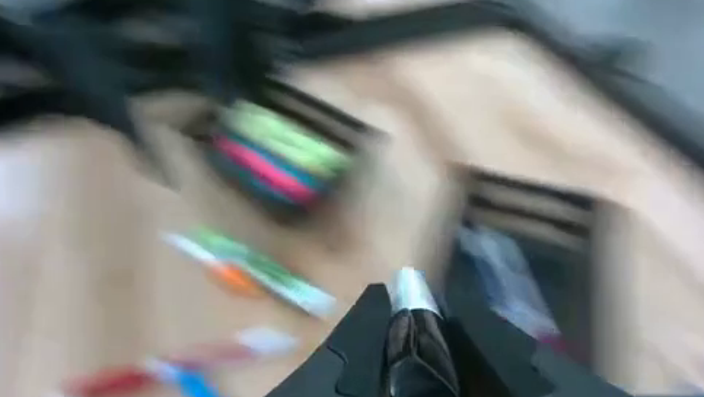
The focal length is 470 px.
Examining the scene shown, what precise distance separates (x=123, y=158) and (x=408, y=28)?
0.38 m

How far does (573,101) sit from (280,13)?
392mm

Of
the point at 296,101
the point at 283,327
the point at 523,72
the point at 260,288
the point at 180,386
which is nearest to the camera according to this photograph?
the point at 180,386

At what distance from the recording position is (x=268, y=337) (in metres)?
0.33

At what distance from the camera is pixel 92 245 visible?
0.39 m

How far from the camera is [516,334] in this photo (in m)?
0.08

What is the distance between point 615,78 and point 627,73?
0.064 ft

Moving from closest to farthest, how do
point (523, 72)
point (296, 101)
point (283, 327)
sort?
point (283, 327) → point (296, 101) → point (523, 72)

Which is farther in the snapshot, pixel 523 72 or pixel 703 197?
pixel 523 72

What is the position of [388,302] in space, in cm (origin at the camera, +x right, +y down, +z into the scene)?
(0.7, 2.1, 9.4)

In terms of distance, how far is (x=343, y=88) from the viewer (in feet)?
1.80

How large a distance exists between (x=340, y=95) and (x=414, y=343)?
0.48m

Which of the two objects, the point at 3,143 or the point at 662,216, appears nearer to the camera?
the point at 662,216

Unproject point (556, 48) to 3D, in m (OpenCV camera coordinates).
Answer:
(0.254, -0.185, 0.585)

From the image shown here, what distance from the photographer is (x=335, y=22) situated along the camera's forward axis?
0.63m

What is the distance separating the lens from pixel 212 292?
1.161ft

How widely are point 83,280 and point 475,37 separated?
52.7cm

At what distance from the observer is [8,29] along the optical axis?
0.662 feet

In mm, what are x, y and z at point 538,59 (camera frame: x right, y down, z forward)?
(230, -171, 580)

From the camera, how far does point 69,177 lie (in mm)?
454

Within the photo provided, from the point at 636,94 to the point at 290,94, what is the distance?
365 millimetres

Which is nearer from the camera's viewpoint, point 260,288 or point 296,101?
point 260,288

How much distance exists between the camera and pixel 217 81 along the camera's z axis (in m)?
0.20
